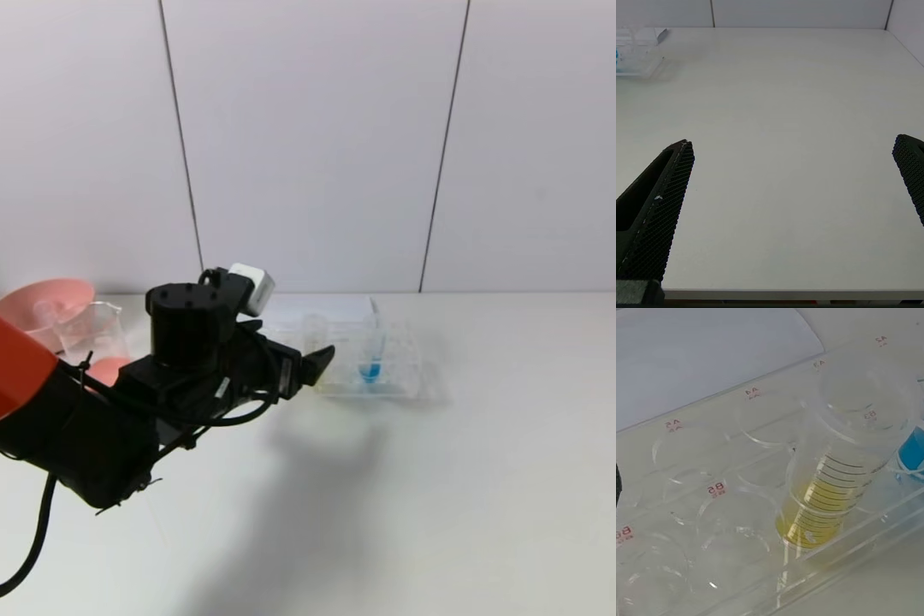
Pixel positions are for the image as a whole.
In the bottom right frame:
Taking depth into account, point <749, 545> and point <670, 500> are 5.1 cm apart.
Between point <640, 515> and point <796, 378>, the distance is 14.1 cm.
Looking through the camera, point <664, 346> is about 31.7 cm away.
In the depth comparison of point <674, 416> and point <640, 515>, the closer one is point <640, 515>.
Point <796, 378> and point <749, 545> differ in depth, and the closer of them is point <749, 545>.
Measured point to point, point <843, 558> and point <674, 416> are 13.6 cm apart.
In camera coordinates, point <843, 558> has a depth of 23.0 cm.
